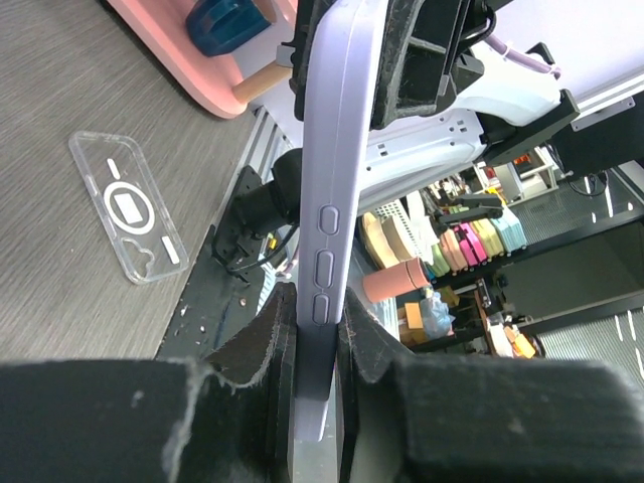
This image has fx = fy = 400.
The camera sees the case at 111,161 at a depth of 38.4 cm.
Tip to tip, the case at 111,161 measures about 15.3 cm.
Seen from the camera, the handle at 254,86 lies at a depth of 60.8 cm.
